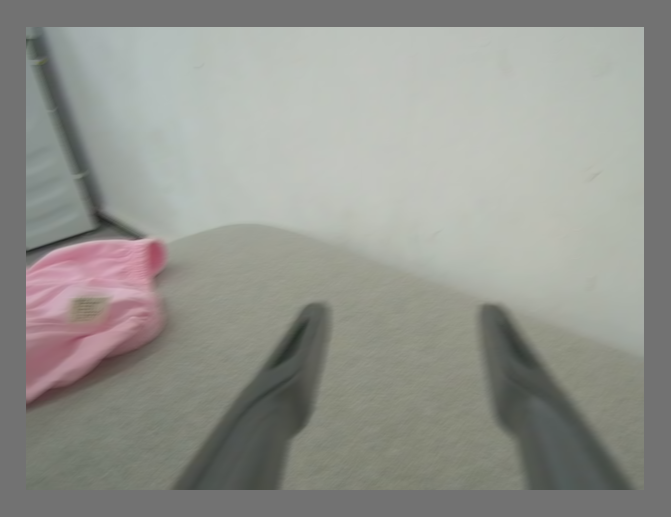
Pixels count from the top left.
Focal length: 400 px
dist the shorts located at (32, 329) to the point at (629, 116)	548 millimeters.
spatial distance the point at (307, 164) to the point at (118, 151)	897 millimeters.
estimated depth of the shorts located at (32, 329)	333 millimeters.
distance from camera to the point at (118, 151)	1352 millimeters.
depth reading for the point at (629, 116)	341 millimeters.
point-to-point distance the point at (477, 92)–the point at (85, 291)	449 millimeters.
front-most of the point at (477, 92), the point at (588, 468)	The point at (588, 468).
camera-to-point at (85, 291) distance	381 millimeters.
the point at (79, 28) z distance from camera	1203 millimeters.
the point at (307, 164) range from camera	723 millimeters.
